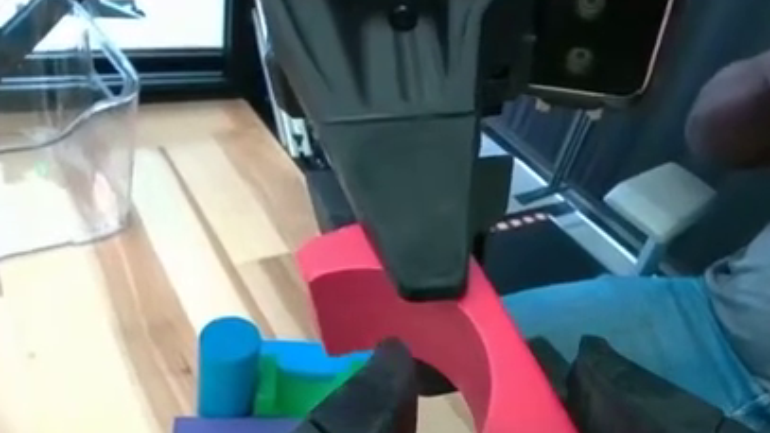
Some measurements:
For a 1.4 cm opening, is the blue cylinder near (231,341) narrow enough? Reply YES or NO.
NO
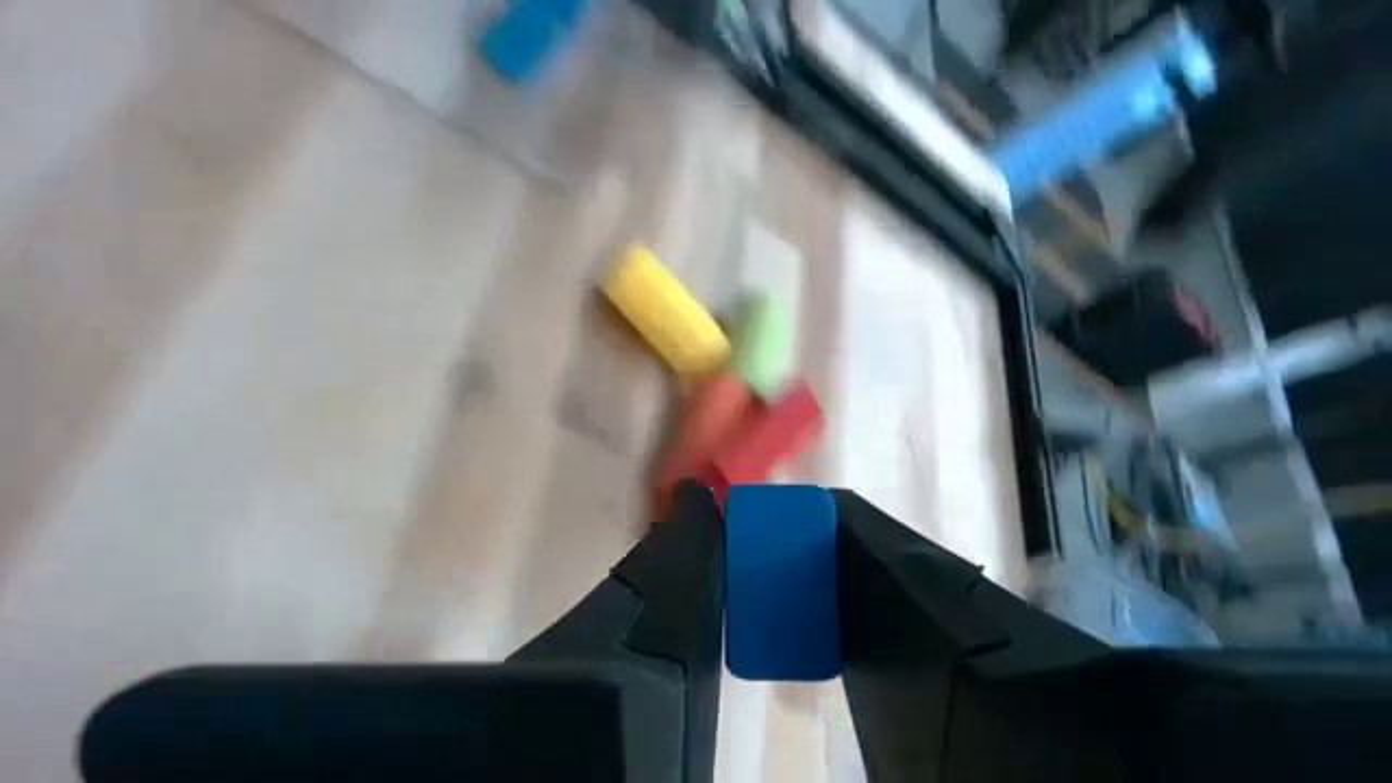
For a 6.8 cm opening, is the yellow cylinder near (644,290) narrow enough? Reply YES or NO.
YES
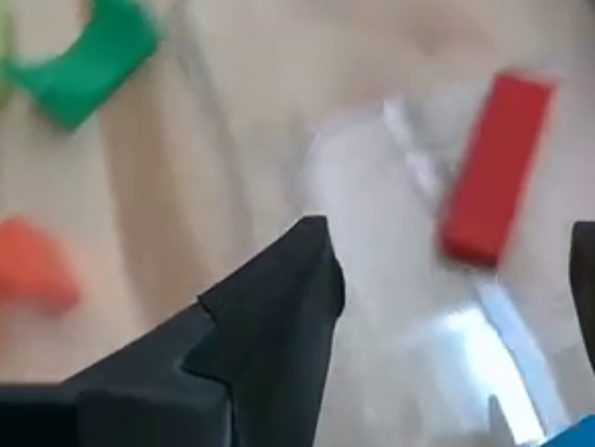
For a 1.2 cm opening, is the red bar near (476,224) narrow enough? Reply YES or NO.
NO
